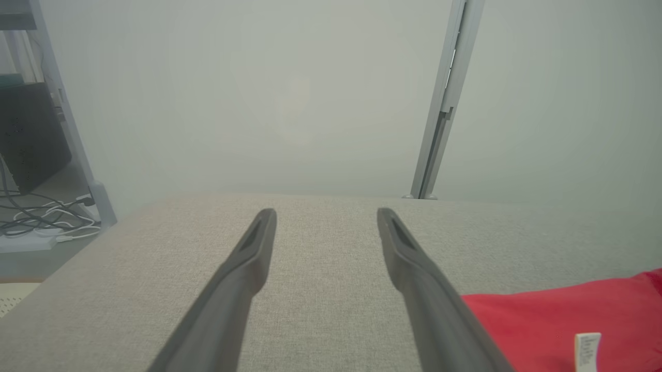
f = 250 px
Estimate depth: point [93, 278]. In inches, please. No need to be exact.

10 inches

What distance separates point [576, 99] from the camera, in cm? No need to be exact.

63 centimeters

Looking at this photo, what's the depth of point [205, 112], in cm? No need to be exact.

62 centimeters

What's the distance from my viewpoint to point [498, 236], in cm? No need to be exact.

34 centimeters

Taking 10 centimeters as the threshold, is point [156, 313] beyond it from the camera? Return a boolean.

True

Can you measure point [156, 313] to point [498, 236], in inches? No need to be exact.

16 inches

